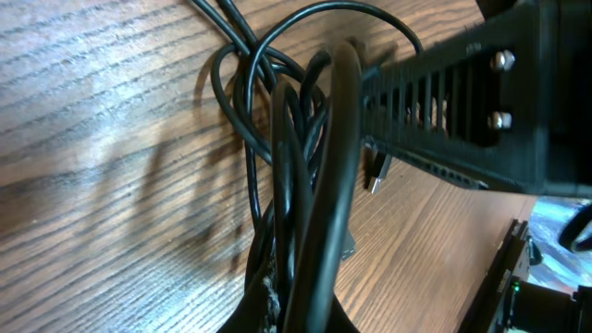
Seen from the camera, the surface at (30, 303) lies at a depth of 10.4cm.
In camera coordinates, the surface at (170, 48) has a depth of 12.9cm.
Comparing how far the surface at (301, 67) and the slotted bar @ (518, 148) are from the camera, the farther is the surface at (301, 67).
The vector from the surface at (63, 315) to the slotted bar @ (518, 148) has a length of 17.3cm.
